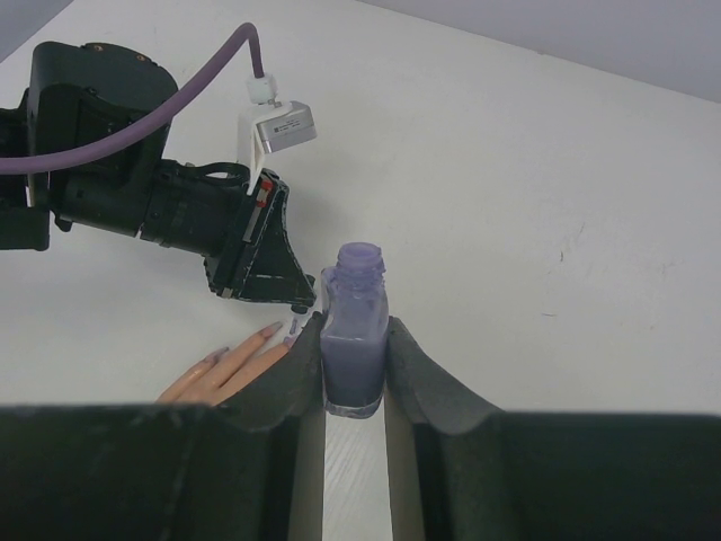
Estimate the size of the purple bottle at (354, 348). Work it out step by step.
Actual size ≈ 5.2 cm
Edges: (354, 242), (354, 417)
Apparent size = 417 − 242 = 175 px
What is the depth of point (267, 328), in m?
0.42
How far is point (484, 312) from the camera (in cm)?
42.8
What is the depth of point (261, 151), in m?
0.32
